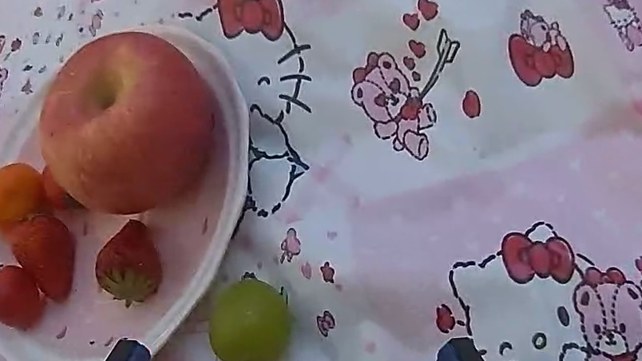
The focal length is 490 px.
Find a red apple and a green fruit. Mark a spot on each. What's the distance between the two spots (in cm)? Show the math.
Red apple: pixel (128, 112), depth: about 18.5 cm
Green fruit: pixel (248, 314), depth: about 17.5 cm
Gap across the image: about 9.1 cm
Depth gap = 18.5 - 17.5 = 1.0 cm
Distance = sqrt(gap across the image^2 + depth gap^2) = sqrt(9.1^2 + 1.0^2) = 9.2 cm
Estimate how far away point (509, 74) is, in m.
0.168
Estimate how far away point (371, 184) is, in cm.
18.7
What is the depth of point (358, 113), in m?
0.200
